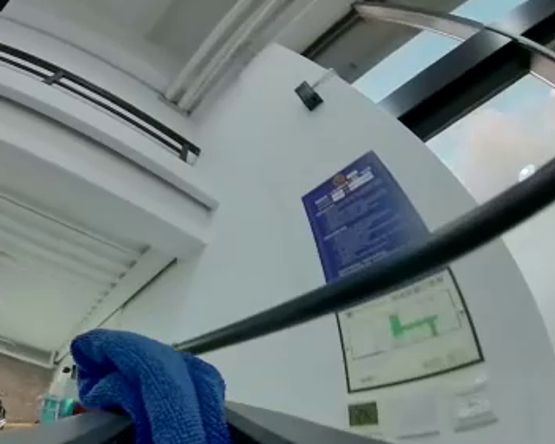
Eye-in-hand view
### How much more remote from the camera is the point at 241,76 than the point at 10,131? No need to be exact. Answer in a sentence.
It's 1.9 metres deeper.

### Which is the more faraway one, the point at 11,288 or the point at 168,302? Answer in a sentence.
My answer is the point at 11,288.

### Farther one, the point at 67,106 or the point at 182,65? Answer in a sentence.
The point at 182,65 is further.

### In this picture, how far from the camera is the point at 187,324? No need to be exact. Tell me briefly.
Maybe 1.0 metres.

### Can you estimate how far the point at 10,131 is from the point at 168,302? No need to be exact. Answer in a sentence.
The distance is about 1.3 metres.

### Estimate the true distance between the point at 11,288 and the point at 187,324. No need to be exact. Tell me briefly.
Approximately 2.6 metres.

